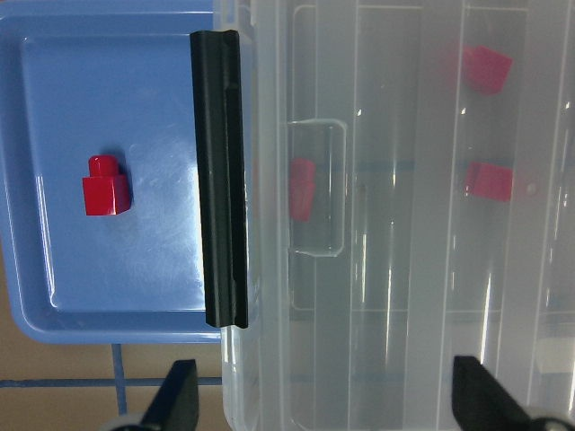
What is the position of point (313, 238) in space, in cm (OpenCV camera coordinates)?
(2.4, 2.2, 43.3)

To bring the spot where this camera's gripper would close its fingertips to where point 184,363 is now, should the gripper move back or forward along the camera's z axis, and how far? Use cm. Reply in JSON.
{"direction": "back", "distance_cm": 1.9}

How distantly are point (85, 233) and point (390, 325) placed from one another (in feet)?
1.107

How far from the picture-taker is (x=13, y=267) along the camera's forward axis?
1.355ft

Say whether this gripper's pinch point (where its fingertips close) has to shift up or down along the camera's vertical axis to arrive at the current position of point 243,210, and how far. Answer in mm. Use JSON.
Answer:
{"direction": "up", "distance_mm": 61}

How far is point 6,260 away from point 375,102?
396mm

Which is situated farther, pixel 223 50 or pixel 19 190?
pixel 19 190

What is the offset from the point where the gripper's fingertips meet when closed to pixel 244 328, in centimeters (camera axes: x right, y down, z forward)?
(-4.1, 1.2, 10.1)

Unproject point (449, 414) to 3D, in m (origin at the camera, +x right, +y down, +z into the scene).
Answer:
(0.181, 0.223, 0.470)

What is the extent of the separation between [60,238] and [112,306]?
9.0 cm

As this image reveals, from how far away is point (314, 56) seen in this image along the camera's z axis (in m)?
0.401

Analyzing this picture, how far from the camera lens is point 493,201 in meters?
0.422

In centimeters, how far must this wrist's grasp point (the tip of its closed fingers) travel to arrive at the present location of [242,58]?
17.4

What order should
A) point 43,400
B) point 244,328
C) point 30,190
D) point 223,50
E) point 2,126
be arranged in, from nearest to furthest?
1. point 223,50
2. point 244,328
3. point 2,126
4. point 30,190
5. point 43,400

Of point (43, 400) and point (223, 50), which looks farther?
point (43, 400)

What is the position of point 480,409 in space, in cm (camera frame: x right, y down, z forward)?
(5.7, 5.7, 12.4)

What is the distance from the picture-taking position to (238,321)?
0.847 feet

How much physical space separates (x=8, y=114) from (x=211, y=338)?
0.294 metres

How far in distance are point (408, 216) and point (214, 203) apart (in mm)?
247

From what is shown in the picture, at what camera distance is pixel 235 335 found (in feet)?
0.868

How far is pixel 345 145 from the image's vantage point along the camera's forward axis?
416 mm

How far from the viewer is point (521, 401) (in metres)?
0.466

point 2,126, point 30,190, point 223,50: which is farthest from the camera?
point 30,190

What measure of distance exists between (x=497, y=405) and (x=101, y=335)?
1.340 ft

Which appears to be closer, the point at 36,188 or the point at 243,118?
the point at 243,118

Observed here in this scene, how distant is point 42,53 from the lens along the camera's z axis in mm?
402

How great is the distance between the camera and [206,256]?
0.831 feet
